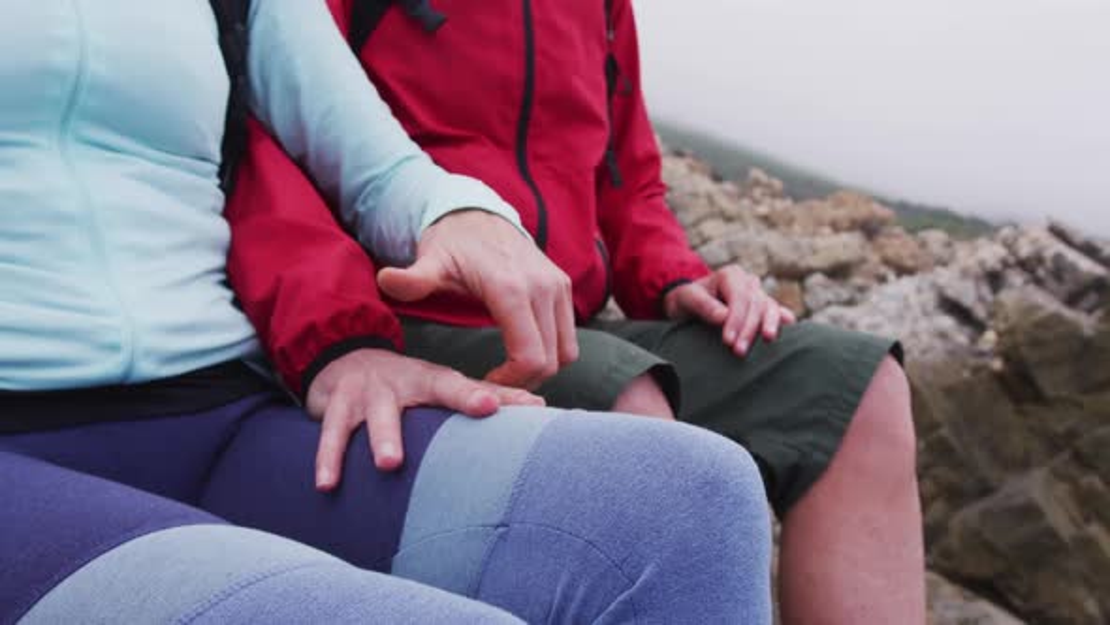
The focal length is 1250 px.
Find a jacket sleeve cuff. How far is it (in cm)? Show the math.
Location: (469, 202)
Edge pixels: (431, 202), (516, 211)
Apparent span = sqrt((516 - 431)**2 + (211 - 202)**2) = 85 px
Real span ~ 7.4 cm
Depth = focal length * real span / apparent span = 1250 * 7.4 / 85 = 108.8 cm
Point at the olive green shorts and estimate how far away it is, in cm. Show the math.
Location: (704, 383)
Edge pixels: (407, 337), (855, 405)
Apparent span = sqrt((855 - 407)**2 + (405 - 337)**2) = 453 px
Real span ~ 45.8 cm
Depth = focal length * real span / apparent span = 1250 * 45.8 / 453 = 126.4 cm
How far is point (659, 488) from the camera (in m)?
0.879
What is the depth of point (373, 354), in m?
1.040
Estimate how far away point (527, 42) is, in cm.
134.3
